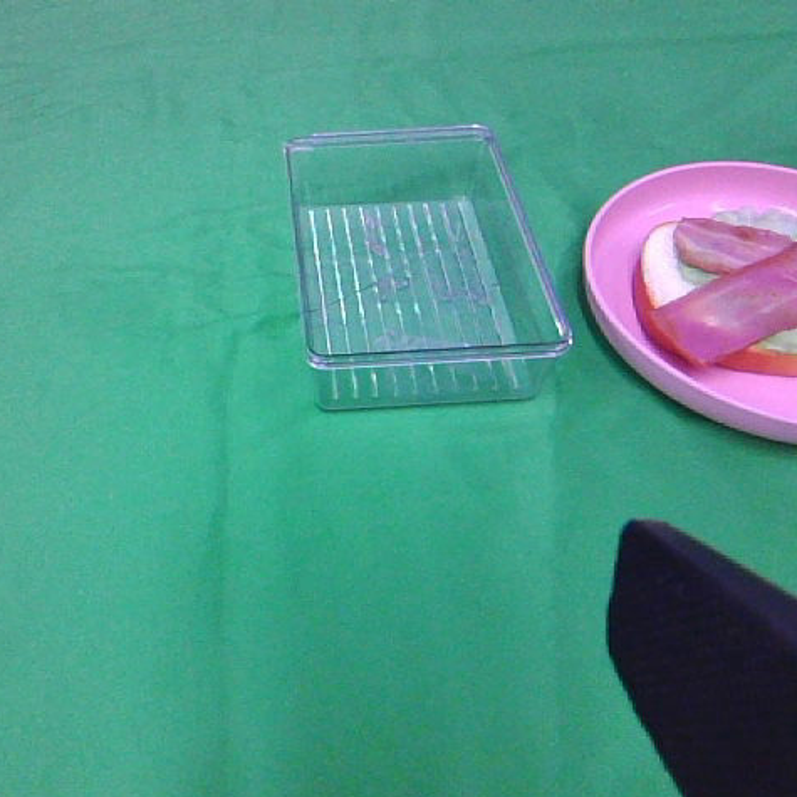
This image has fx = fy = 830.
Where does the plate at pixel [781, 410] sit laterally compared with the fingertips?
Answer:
26.4 cm right
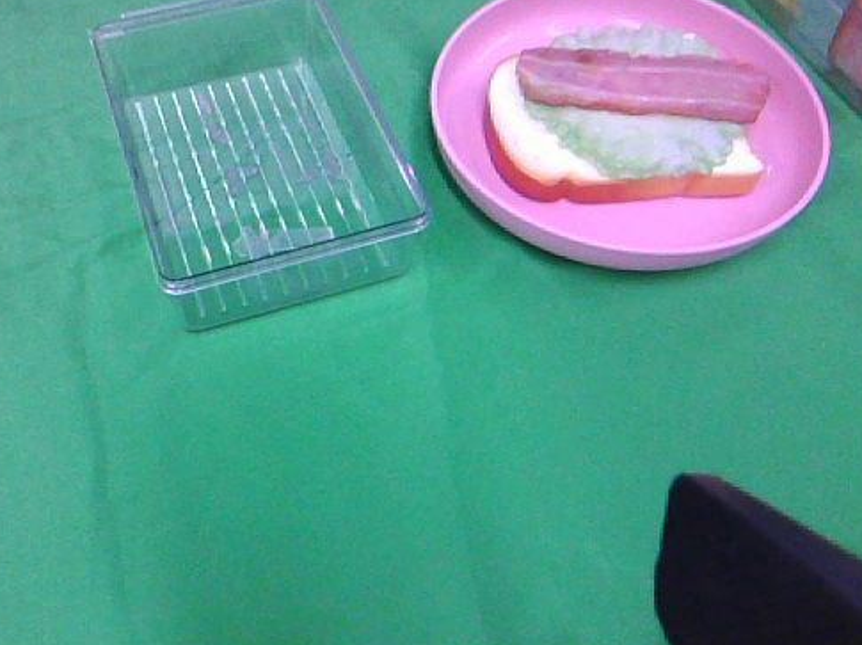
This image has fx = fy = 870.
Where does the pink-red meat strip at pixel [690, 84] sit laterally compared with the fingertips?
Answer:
21.5 cm right
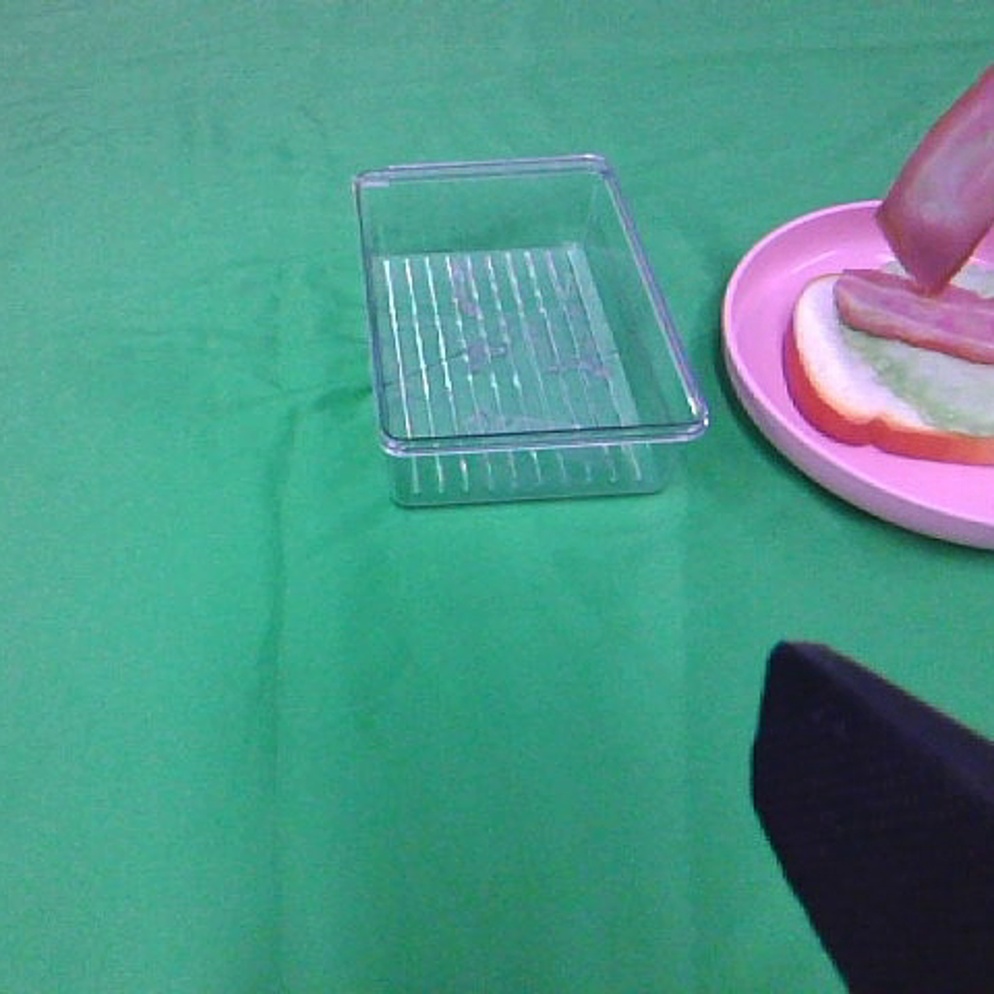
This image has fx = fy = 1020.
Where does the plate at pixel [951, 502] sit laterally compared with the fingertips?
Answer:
25.9 cm right
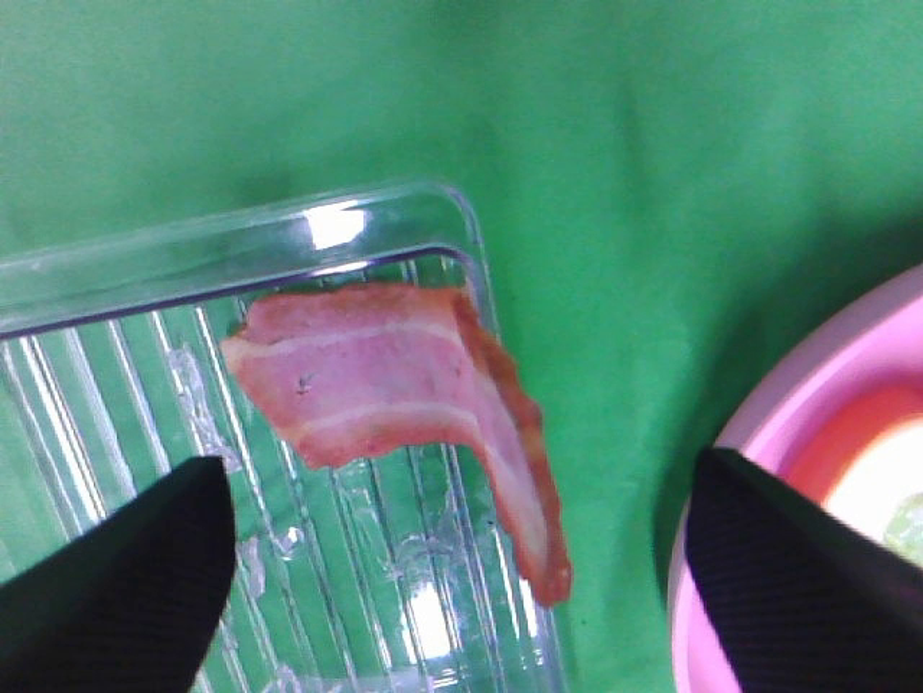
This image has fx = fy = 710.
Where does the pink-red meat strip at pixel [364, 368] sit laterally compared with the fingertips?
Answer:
2.4 cm left
